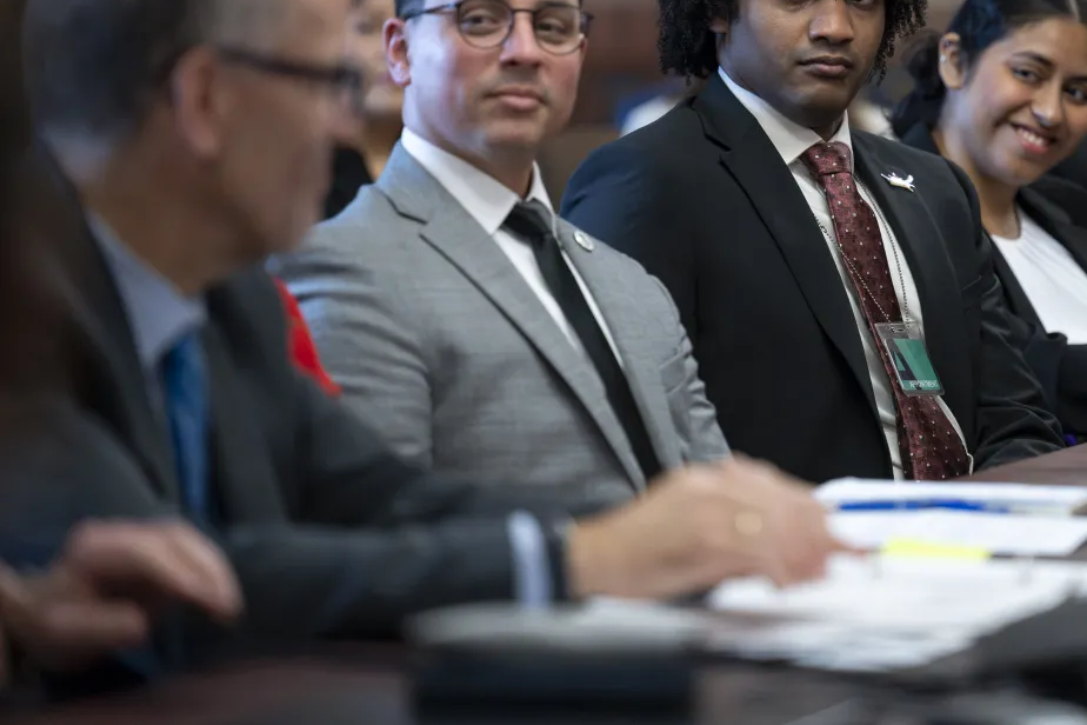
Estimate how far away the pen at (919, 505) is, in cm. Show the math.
Edges: (833, 508), (1030, 510)
Real size across the view ≈ 15.1 cm
Size in pixels = √((1030 - 833)² + (510 - 508)²) = 197 px
Focal length ≈ 4020 px
Distance from the camera = focal length · real size / size in pixels = 4020 · 15.1 / 197 = 308.1 cm
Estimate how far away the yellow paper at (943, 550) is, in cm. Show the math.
Edges: (881, 546), (991, 553)
Real size across the view ≈ 7.4 cm
Size in pixels = √((991 - 881)² + (553 - 546)²) = 110 px
Distance from the camera = focal length · real size / size in pixels = 4020 · 7.4 / 110 = 270.4 cm
